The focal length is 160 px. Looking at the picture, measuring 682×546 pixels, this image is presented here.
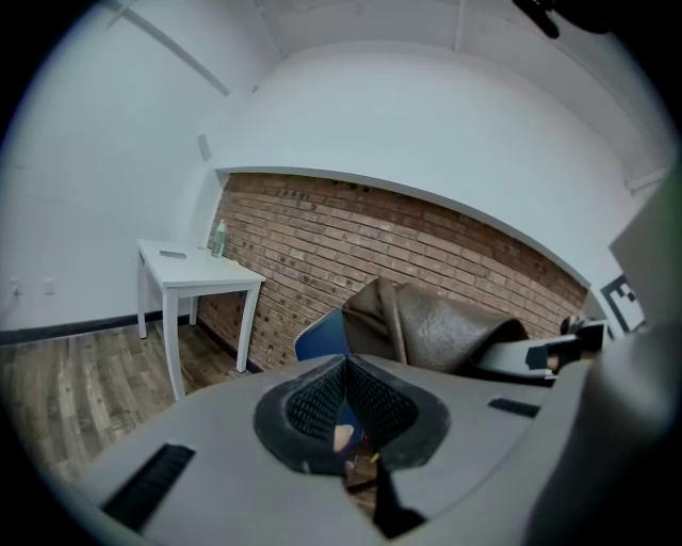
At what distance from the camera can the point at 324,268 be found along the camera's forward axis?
2.856 feet

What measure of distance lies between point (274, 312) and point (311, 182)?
0.841 metres

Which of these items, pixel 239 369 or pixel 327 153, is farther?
pixel 239 369

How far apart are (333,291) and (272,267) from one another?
427 millimetres

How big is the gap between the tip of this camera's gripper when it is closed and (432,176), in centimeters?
78.9

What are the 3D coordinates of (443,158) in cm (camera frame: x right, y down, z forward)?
(47.0, -53.2, 57.7)

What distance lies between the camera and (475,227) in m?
0.666

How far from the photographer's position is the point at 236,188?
1.084 meters

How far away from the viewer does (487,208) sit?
20.98 inches

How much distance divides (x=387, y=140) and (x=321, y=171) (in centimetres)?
36.9

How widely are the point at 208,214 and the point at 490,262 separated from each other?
2001 mm

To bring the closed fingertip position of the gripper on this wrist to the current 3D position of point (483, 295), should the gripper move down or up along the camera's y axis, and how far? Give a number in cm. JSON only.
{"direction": "down", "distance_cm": 6.1}

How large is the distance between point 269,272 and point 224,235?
462mm

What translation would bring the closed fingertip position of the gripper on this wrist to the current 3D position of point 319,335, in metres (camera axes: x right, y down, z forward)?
(-0.106, 0.211, 0.545)

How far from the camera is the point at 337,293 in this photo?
2.791 feet

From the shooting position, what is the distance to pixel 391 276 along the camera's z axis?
0.780m

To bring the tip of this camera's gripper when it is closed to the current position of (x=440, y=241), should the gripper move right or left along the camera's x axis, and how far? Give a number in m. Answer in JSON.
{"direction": "right", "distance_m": 0.480}

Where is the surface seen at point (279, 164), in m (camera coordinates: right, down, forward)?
(-0.363, -0.633, 0.799)

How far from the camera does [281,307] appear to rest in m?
0.941

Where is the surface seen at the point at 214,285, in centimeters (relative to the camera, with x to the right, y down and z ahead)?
(-59.1, 5.6, 63.3)

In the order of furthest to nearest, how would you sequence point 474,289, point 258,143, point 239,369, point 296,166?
point 239,369 → point 258,143 → point 296,166 → point 474,289

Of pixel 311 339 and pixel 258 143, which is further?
pixel 258 143

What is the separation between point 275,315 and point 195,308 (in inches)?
38.07

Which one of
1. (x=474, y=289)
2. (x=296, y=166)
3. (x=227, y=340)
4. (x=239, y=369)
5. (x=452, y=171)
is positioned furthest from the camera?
(x=227, y=340)

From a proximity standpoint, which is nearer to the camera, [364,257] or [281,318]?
[364,257]

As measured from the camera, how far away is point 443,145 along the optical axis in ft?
1.881

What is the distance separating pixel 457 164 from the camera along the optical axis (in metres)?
0.561
